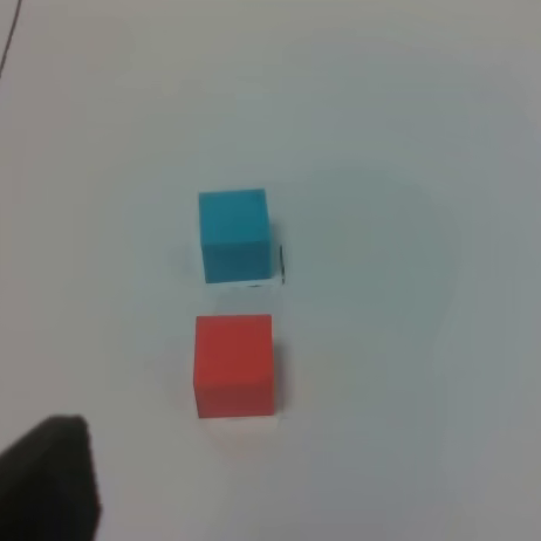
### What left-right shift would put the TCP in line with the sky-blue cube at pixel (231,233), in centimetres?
left: 4.1 cm

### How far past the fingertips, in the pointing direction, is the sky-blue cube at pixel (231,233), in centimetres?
around 27.9 cm

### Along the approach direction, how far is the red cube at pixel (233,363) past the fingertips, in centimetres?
around 20.3 cm

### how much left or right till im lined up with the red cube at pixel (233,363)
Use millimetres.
left: 36 mm

